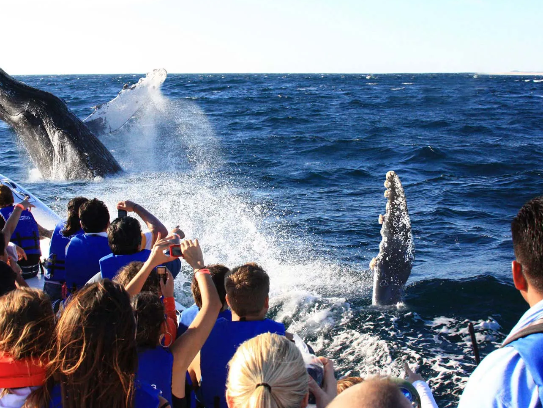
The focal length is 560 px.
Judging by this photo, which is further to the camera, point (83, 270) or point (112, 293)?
point (83, 270)

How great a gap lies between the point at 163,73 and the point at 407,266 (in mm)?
13768

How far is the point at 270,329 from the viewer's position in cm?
320

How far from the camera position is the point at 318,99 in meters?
42.9

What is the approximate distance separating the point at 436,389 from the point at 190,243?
3.37 meters

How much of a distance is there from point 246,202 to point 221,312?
958cm

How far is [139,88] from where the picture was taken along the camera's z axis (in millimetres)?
17944

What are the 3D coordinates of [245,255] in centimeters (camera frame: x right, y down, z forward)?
(-45, 89, 967)

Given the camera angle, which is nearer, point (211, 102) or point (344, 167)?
point (344, 167)

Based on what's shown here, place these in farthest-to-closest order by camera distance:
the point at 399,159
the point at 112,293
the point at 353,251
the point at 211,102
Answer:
the point at 211,102 → the point at 399,159 → the point at 353,251 → the point at 112,293

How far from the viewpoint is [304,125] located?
2698 centimetres

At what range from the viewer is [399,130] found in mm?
25675

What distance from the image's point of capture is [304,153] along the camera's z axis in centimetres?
2021

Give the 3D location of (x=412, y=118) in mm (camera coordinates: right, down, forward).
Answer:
(7594, -4609, 30160)

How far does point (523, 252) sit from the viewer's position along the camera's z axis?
218 centimetres

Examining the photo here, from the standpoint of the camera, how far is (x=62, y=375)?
2.23 metres

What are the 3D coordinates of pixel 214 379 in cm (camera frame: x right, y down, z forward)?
(-33, 103, 326)

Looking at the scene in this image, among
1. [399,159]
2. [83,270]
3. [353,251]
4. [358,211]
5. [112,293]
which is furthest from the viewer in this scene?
[399,159]

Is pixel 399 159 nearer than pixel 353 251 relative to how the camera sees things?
No

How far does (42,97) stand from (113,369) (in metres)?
14.9

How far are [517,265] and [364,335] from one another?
14.6 ft

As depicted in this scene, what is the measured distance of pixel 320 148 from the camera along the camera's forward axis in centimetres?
2111

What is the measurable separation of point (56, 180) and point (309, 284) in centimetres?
950
